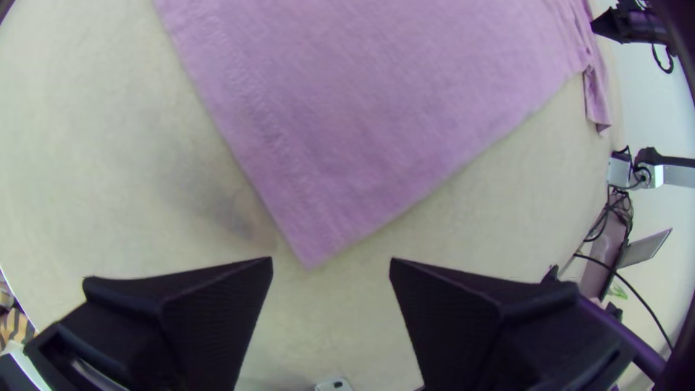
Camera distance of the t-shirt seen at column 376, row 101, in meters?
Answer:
approx. 0.118 m
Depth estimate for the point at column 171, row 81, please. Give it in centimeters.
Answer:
approx. 9.1 cm
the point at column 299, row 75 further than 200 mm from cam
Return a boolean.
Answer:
false
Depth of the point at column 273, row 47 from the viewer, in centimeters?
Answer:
approx. 9.9 cm
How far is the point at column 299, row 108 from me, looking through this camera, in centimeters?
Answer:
approx. 11.0 cm
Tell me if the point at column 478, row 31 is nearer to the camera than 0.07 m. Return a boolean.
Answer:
false
